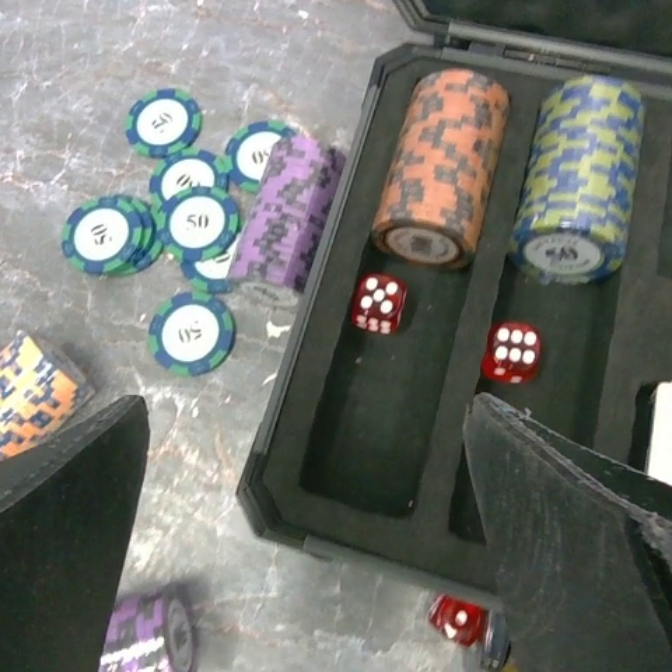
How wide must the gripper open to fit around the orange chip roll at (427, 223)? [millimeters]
37 mm

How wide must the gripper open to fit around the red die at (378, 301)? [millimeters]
19 mm

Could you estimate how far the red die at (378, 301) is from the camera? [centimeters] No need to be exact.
23 cm

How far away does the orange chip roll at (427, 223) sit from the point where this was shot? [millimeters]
211 mm

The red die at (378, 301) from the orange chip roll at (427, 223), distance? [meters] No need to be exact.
0.03 m

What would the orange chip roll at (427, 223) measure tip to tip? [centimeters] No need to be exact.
7 cm

